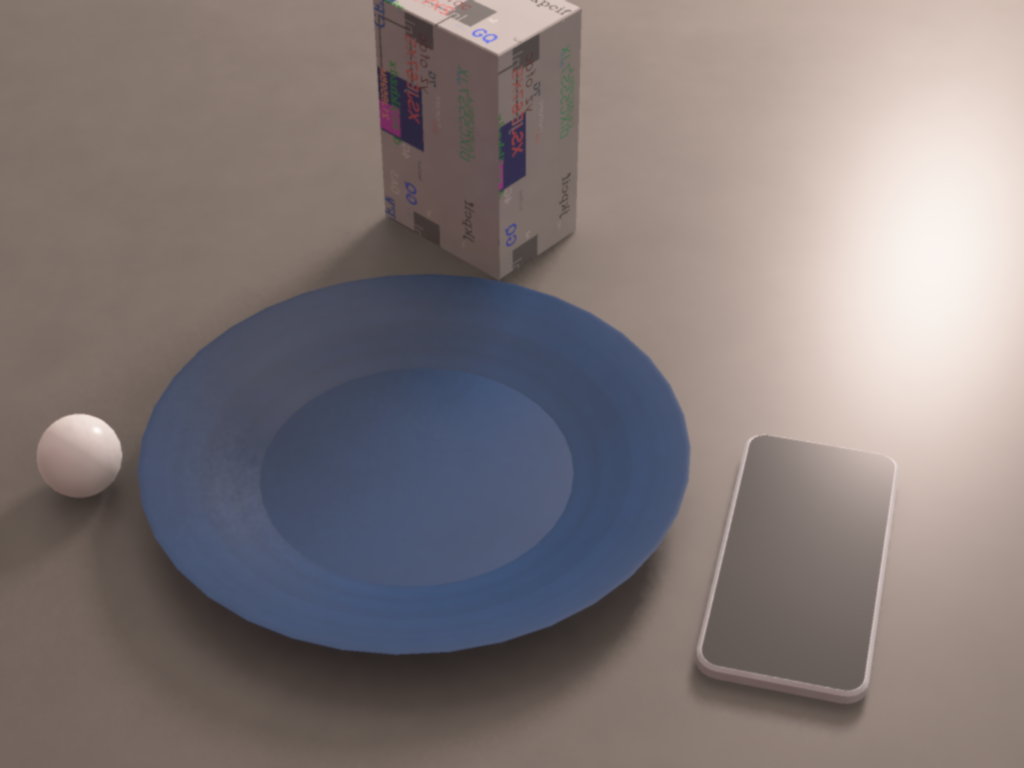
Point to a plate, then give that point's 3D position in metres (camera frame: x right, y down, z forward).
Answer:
(414, 464), at (-0.048, 0.039, 0.905)

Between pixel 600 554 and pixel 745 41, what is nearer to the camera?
pixel 600 554

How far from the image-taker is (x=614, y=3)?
4.096ft

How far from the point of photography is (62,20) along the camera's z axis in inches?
48.53

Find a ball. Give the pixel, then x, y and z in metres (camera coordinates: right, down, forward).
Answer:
[79, 456], at (-0.203, 0.034, 0.867)

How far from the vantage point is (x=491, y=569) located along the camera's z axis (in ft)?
2.796

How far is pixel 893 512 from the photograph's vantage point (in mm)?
885

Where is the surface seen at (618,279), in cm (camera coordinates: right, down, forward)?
(5.9, -5.8, 102.1)

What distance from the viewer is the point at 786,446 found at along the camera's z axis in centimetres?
90.8

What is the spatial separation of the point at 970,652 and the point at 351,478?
0.301 metres

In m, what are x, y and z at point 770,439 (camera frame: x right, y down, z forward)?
(0.128, 0.027, 0.912)

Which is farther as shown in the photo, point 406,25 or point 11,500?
point 406,25

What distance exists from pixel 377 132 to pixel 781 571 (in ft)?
1.399

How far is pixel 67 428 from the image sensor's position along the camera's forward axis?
0.872m

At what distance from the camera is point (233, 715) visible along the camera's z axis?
2.604 ft

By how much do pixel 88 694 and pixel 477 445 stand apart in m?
0.227

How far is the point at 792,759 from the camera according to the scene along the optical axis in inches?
30.54

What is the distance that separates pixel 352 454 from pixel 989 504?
310 millimetres

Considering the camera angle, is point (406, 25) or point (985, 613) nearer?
point (985, 613)
